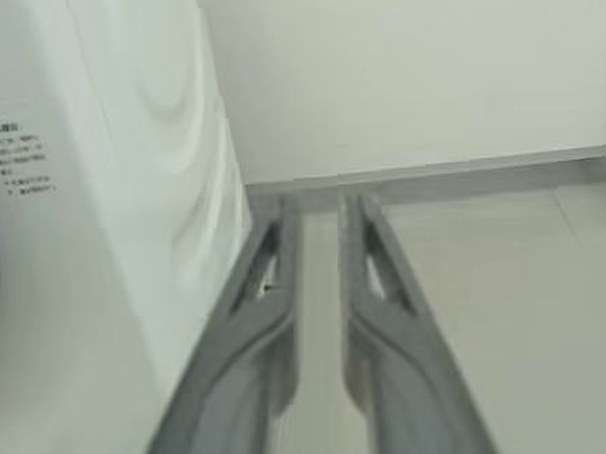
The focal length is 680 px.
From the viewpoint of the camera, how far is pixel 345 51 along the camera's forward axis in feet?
2.97

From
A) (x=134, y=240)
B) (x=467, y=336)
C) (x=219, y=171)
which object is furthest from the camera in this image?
(x=467, y=336)

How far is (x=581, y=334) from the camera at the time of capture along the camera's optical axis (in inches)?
30.95

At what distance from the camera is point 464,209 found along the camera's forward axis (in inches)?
40.78

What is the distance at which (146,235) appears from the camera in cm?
45.4

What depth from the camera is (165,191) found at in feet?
1.66

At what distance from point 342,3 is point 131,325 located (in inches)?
22.98

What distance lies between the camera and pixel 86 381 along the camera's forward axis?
45.4cm

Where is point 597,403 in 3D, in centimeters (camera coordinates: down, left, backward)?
(17.7, -29.6, -70.7)

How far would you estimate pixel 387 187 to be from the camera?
3.707 ft

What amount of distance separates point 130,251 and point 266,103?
0.57 m

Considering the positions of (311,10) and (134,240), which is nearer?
(134,240)

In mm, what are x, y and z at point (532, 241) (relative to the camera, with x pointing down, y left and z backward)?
(19, -315, -945)

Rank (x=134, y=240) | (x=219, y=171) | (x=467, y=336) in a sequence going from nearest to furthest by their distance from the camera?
(x=134, y=240)
(x=219, y=171)
(x=467, y=336)

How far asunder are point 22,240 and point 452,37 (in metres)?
0.67

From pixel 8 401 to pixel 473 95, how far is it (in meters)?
0.71

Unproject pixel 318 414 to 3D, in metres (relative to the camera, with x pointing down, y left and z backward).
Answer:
(0.196, -0.016, -0.740)

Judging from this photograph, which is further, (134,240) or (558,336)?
(558,336)

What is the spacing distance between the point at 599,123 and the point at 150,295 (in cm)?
76.5

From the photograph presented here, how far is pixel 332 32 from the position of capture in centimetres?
88.7

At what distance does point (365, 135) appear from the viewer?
98.0 centimetres

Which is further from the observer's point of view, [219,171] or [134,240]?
[219,171]

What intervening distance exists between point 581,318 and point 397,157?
1.115 ft
